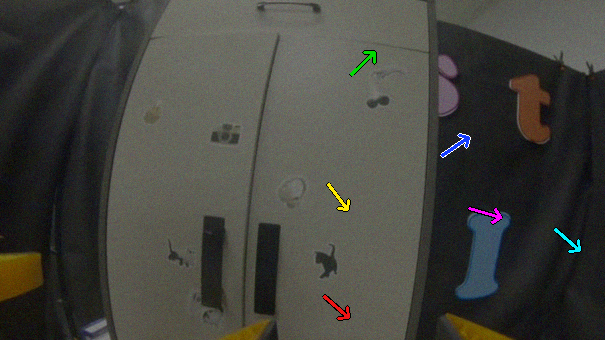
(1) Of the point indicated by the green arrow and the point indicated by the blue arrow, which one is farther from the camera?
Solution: point indicated by the blue arrow
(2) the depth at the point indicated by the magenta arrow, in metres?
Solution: 0.824
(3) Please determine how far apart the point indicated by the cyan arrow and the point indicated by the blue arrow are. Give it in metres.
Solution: 0.668
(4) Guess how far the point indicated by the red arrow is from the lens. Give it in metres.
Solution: 0.359
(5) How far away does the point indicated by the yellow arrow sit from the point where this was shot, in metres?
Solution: 0.388
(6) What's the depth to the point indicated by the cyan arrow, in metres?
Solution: 0.767
